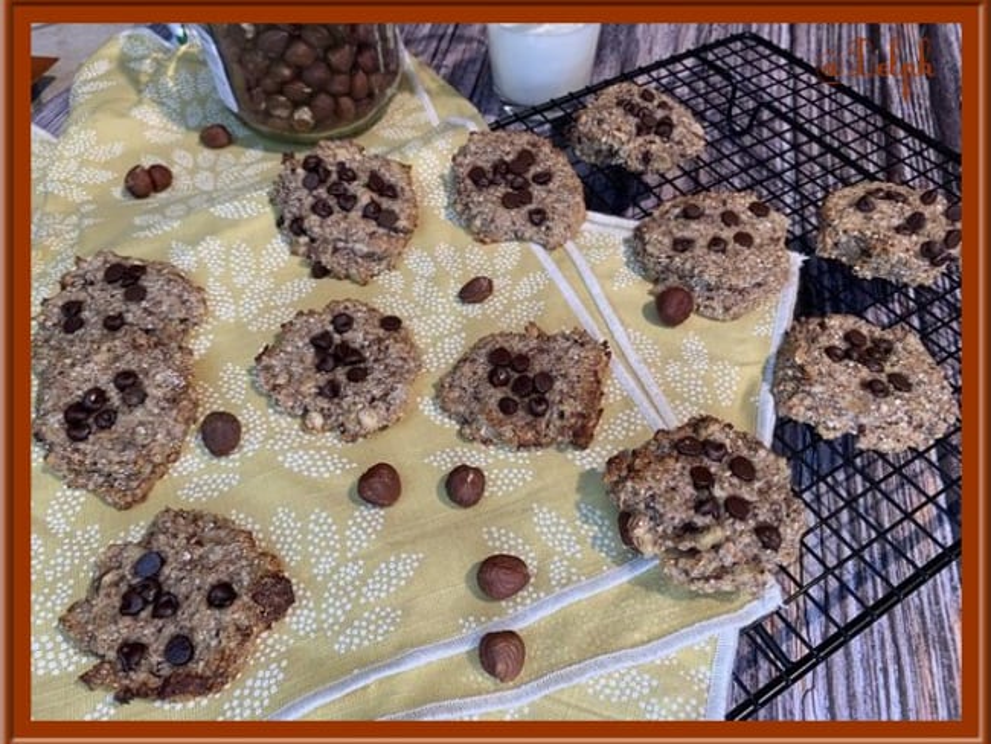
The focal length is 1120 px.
What distance is there between the glass of milk at <540, 58> and the yellow kitchen towel at <311, 477>? Report lengths in millimetres. A rough figure will do. Return JSON.
Answer: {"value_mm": 294}
Compute the depth of the yellow kitchen towel in camera coordinates. Report lengths in millimetres. A rough figure will do. Return JSON.
Answer: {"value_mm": 470}
Estimate the distance that separates the glass jar at <304, 75> and the cookie at <179, 607>. Report lengths in millimetres. A rough figure will do. Return JSON.
Answer: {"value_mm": 260}
The glass jar at <304, 75> vs pixel <630, 481>: how much deeper into the scene is the first? Report lengths in millimetres. A rough figure will do. Return JSON.
Answer: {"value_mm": 95}
